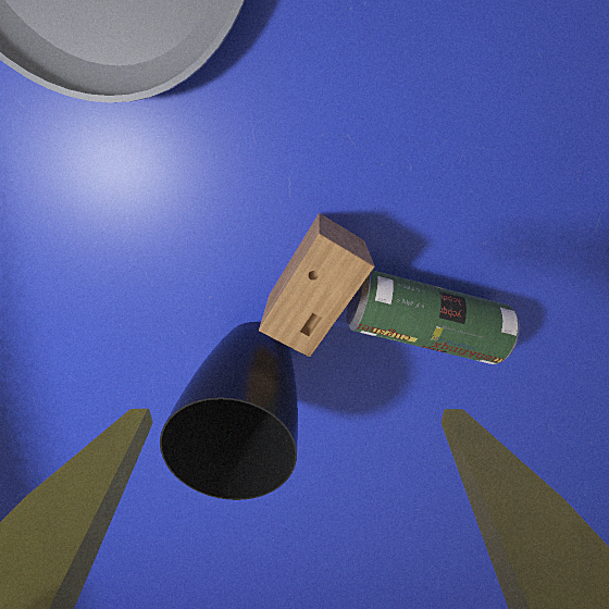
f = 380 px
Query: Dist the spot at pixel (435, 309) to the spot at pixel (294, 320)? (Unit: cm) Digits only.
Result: 11
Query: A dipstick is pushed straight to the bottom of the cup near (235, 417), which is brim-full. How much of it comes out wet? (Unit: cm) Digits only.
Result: 13
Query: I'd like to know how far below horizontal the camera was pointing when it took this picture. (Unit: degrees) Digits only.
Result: 65
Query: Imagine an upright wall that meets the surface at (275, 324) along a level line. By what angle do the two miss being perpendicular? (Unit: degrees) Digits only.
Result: 0
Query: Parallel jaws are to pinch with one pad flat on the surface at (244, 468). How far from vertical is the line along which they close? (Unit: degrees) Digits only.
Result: 87
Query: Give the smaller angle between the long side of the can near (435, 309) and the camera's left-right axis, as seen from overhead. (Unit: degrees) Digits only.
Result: 14
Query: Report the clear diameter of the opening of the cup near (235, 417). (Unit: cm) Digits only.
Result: 9
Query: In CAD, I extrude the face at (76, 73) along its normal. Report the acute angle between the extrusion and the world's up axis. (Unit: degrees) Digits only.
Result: 32
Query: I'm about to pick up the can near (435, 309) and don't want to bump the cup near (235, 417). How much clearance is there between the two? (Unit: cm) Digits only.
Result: 6
